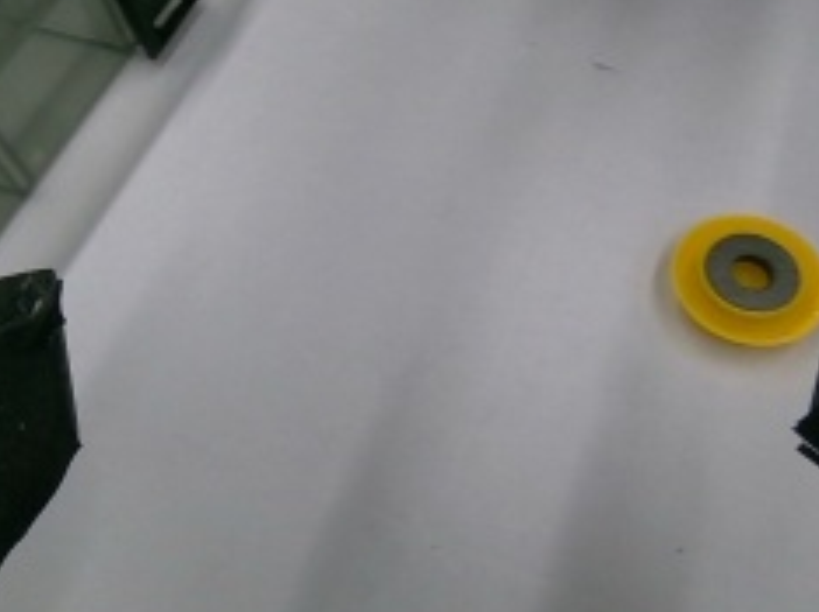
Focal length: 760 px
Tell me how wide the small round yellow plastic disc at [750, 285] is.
2.8cm

